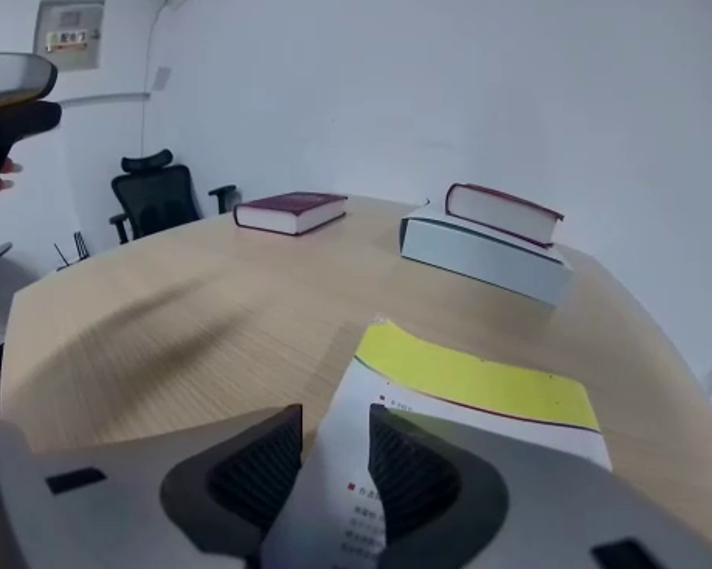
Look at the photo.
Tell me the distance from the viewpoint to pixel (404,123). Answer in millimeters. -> about 696 mm
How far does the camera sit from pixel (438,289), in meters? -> about 0.277 m
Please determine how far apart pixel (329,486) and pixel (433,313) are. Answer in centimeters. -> about 18.1 cm
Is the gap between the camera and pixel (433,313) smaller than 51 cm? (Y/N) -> Y
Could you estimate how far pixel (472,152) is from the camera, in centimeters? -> about 65.1 cm
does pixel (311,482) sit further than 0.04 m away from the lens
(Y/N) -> Y
